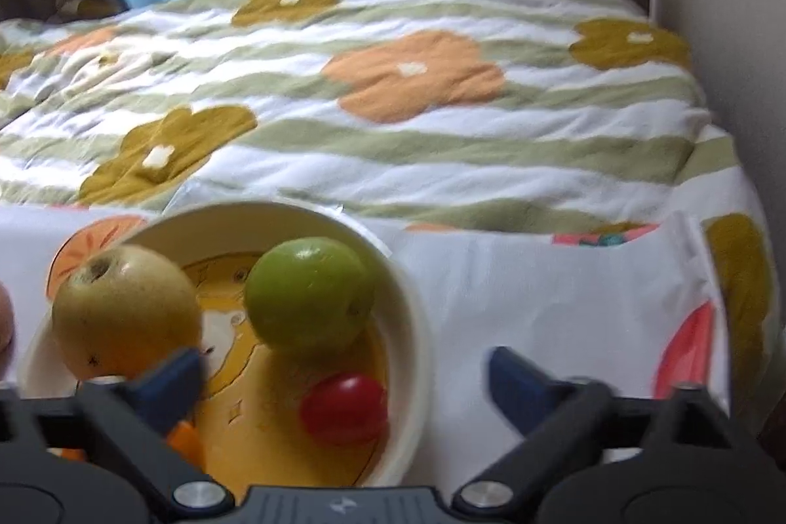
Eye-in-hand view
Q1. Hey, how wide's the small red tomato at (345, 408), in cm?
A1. 3.5 centimeters wide.

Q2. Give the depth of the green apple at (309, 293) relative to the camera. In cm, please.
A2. Estimated at 19.2 centimeters.

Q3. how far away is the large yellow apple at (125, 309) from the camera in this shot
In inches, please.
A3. Depth: 7.3 inches.

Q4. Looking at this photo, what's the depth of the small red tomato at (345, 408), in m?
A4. Roughly 0.177 meters.

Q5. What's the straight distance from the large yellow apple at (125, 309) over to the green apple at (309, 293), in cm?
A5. Roughly 7.7 centimeters.

